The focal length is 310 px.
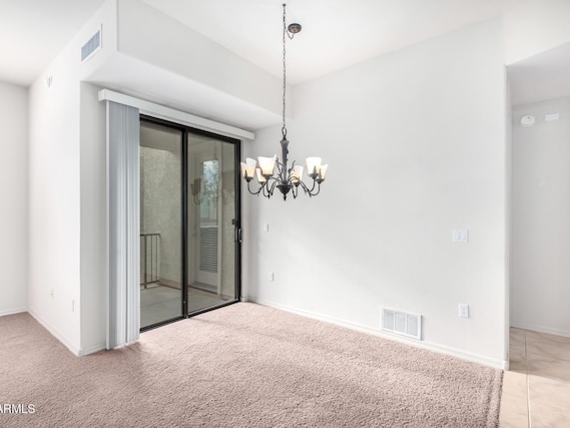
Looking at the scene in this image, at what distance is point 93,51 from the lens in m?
2.65

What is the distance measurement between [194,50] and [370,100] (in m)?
1.87

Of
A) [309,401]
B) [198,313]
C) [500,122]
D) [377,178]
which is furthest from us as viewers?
[198,313]

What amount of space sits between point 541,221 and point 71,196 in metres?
4.93

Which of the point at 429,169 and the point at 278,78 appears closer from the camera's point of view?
the point at 429,169

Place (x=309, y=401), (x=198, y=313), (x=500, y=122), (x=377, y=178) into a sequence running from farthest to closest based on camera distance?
(x=198, y=313) > (x=377, y=178) > (x=500, y=122) > (x=309, y=401)

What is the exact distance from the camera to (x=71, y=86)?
119 inches

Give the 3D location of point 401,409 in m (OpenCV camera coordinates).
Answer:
(0.79, 1.32, 2.13)

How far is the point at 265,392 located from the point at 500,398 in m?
1.69

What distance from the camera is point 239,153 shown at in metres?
4.55

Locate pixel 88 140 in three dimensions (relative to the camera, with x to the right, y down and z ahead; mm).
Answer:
(-1830, -682, 2924)

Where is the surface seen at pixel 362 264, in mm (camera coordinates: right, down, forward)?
(853, 554, 3480)

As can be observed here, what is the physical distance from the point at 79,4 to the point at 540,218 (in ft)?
16.2

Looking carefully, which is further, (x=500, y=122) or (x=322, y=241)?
(x=322, y=241)

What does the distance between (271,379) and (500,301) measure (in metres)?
2.03

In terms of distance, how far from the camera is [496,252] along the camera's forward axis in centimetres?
271

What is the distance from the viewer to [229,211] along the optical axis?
4471 mm

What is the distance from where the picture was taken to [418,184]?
3.13 metres

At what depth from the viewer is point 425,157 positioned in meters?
3.09

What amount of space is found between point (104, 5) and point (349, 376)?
11.8 feet

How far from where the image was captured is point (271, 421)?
2.00m

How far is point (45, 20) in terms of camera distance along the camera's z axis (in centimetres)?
270

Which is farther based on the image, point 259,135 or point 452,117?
point 259,135
